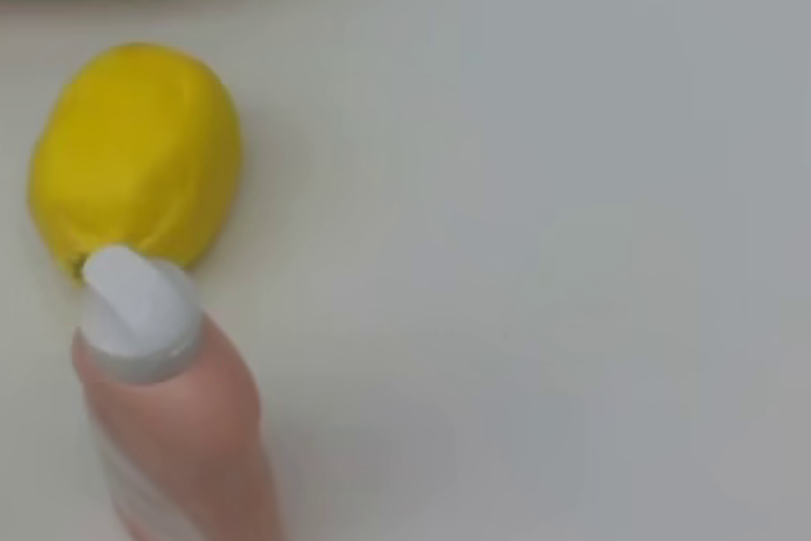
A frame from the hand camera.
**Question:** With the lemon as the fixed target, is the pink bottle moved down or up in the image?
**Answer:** up

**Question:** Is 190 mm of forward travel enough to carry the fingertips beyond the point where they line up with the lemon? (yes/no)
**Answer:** no

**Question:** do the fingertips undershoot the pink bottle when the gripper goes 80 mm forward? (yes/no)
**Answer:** yes

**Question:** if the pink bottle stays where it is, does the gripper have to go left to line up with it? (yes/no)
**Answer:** yes

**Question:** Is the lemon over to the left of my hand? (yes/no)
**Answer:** yes

